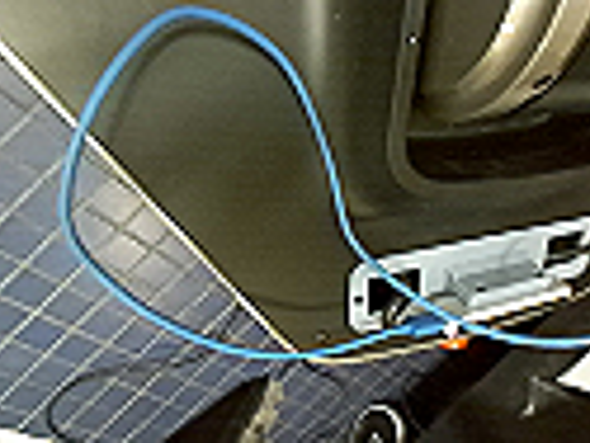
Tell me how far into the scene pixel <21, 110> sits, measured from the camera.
Somewhere near 469 mm.
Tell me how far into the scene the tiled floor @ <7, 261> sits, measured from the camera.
Somewhere near 530 mm.
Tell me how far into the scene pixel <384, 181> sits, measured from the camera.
Somewhere near 238 mm.
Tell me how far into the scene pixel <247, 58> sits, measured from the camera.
Somewhere near 201 mm.
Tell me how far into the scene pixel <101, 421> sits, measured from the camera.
Somewhere near 690 mm.
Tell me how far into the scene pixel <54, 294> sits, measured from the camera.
Somewhere near 568 mm.
